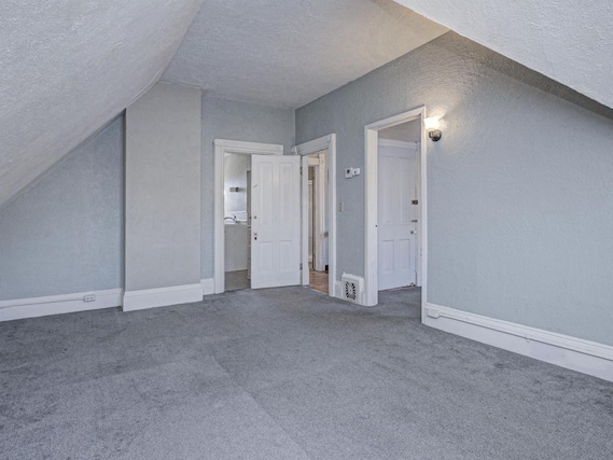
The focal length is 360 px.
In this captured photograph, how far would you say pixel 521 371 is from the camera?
2497 millimetres

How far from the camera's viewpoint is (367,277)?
424 cm

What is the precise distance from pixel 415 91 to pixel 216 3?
2.04 metres

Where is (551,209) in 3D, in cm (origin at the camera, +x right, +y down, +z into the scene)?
(177, -15, 264)

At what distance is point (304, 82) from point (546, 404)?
12.8 feet

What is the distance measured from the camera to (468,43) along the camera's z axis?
10.2 feet

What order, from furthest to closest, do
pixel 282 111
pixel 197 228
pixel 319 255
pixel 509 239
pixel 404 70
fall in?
pixel 319 255 → pixel 282 111 → pixel 197 228 → pixel 404 70 → pixel 509 239

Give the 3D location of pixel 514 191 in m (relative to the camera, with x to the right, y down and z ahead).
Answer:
(1.63, -0.30, 2.85)

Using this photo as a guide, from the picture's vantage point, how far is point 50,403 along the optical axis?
201 cm

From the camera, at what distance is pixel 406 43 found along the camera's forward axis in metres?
3.46

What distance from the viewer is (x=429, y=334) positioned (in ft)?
10.7

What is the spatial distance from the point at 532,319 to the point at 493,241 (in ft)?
2.13

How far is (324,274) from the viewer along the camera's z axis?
6835mm

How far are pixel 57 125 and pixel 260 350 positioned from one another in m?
2.16

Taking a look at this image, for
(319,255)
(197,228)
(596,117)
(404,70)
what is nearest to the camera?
(596,117)

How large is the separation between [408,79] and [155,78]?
8.88 ft

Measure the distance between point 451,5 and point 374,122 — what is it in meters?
2.28

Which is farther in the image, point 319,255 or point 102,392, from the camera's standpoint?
point 319,255

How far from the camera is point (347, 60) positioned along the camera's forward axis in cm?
381

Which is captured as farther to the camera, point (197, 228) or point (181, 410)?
point (197, 228)

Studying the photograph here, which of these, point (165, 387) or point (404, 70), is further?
point (404, 70)

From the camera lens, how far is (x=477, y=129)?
3.10 m

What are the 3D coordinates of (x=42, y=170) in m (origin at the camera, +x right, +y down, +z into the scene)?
(-2.48, -0.56, 3.27)
